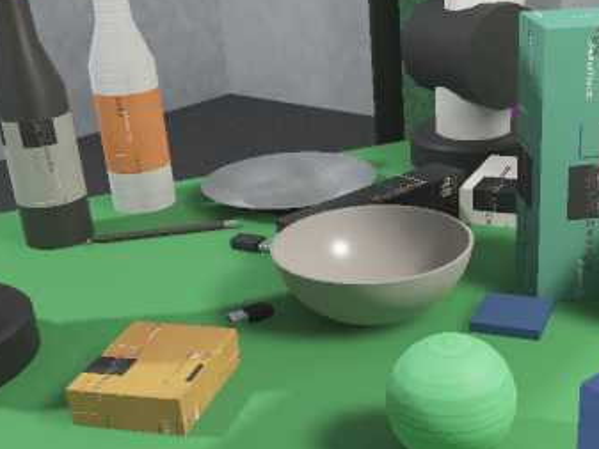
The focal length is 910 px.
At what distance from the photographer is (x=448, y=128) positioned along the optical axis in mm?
939

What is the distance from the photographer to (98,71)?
86.2 cm

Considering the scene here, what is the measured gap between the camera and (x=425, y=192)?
0.79m

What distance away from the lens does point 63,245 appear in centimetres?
83.5

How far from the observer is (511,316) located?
2.041 ft

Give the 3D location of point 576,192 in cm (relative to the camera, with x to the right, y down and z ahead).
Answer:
(19.4, -2.3, 62.2)

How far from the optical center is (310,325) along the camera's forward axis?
65.5cm

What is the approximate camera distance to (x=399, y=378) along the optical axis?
1.540ft

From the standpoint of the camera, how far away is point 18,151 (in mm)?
804

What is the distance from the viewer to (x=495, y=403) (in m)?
0.45
